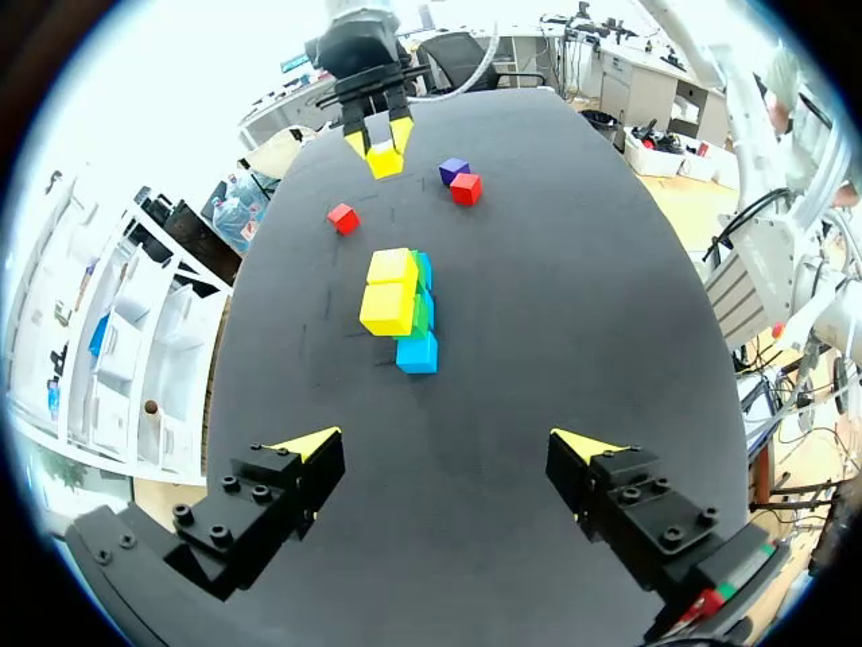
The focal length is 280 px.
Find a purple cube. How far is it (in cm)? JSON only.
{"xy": [453, 165], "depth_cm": 34.6}
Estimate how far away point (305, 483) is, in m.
0.068
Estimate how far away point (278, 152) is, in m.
1.160
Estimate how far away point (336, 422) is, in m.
0.261
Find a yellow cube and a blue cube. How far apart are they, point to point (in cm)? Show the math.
Yellow cube: at (387, 302), depth ~ 19.9 cm
Blue cube: at (418, 353), depth ~ 24.1 cm
Difference across the image ~ 4.4 cm
Depth difference = 24.1 - 19.9 = 4.2 cm
Distance = sqrt(difference across the image**2 + depth difference**2) = sqrt(4.4**2 + 4.2**2) = 6.1 cm
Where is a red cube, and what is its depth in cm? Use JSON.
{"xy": [465, 188], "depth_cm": 32.2}
